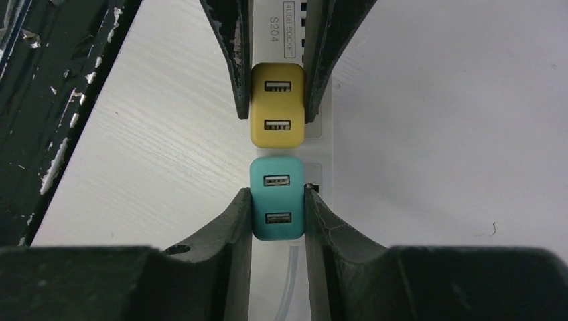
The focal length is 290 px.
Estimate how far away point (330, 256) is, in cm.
6.8
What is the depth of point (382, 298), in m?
0.04
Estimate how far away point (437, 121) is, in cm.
20.9
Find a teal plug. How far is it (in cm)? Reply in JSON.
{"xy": [276, 172], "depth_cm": 13.9}
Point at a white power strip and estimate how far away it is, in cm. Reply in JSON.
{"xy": [278, 16], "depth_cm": 17.5}
